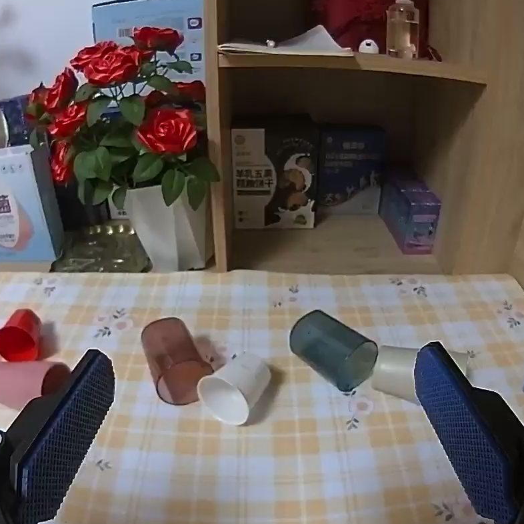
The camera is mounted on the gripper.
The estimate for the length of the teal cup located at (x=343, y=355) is 11.2 cm.
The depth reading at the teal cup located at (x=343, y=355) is 44.3 cm.
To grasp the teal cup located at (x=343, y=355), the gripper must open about 6.5 cm.
